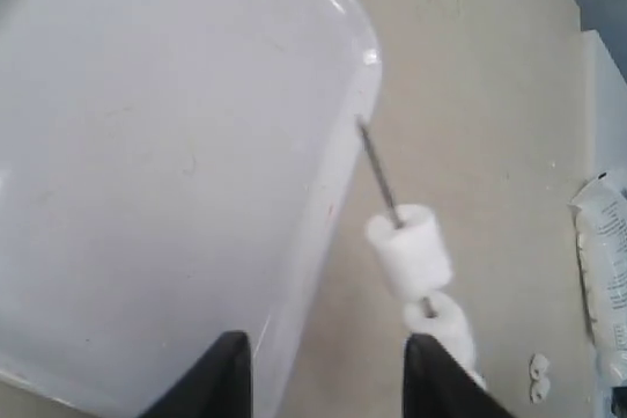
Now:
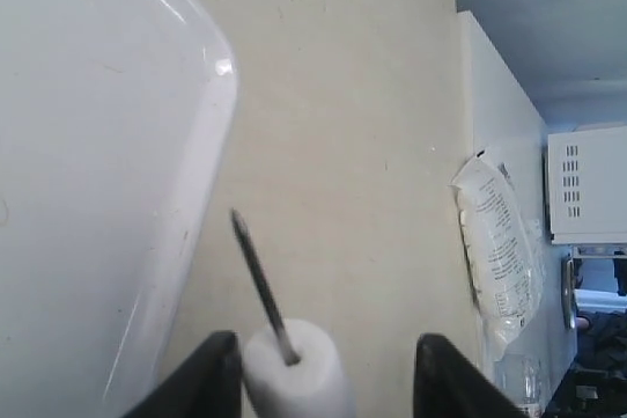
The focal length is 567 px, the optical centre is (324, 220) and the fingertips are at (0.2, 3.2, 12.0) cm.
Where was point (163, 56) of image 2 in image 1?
[321, 42]
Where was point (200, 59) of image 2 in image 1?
[351, 48]
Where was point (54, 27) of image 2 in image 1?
[237, 6]
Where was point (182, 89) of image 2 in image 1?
[333, 74]
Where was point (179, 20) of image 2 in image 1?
[337, 10]
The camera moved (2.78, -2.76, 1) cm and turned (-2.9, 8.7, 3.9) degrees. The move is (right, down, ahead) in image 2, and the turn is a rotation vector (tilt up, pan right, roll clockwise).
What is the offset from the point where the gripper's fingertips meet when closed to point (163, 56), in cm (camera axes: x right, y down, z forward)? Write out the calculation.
Same point in image 1: (321, 42)
Lens distortion: small
Without the rotation = (321, 42) rotated by (2.9, -8.7, -3.9) degrees = (220, 11)
Parallax in x = 220 - 163 = 57 px
Pixels from centre = 220 - 324 = -104 px
Depth = (focal length * move right - pixels from centre * move ahead) / parallax = (567 * 2.78 - (-104) * 1) / 57 = (1576.26 - (-104)) / 57 = 1680.26 / 57 = 29.5 cm
Right of the camera ≈ -8.3 cm
Down from the camera ≈ -8.4 cm
From the fingertips = (right, down, depth) - fingertips = (-8.3, -8.4, 29.5) - (0.2, 3.2, 12.0) = (-8.5, -11.6, 17.5) cm
Between the fingers? no
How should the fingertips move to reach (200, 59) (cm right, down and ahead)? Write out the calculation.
Same point in image 1: (351, 48)
Lens distortion: small
Without the rotation = (351, 48) rotated by (2.9, -8.7, -3.9) degrees = (251, 16)
Parallax in x = 251 - 200 = 51 px
Pixels from centre = 251 - 324 = -73 px
Depth = (focal length * move right - pixels from centre * move ahead) / parallax = (567 * 2.78 - (-73) * 1) / 51 = (1576.26 - (-73)) / 51 = 1649.26 / 51 = 32.3 cm
Right of the camera = (x - centre x) * depth / focal length = (200 - 324) * 32.3 / 567 = -7.1 cm
Down from the camera = (y - centre y) * depth / focal length = (59 - 220) * 32.3 / 567 = -9.2 cm
From the fingertips = (right, down, depth) - fingertips = (-7.1, -9.2, 32.3) - (0.2, 3.2, 12.0) = (-7.3, -12.4, 20.3) cm
Between the fingers? no
